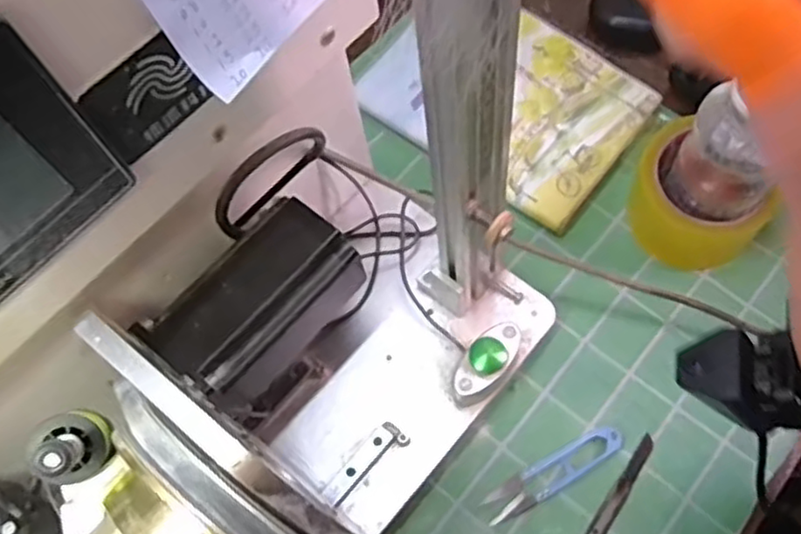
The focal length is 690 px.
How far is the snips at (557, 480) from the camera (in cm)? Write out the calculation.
Edge pixels: (490, 519), (622, 438)
Real size ≈ 10.2 cm
Apparent size = √((622 - 490)² + (519 - 438)²) = 155 px
Depth = focal length × real size / apparent size = 690 × 10.2 / 155 = 45.4 cm
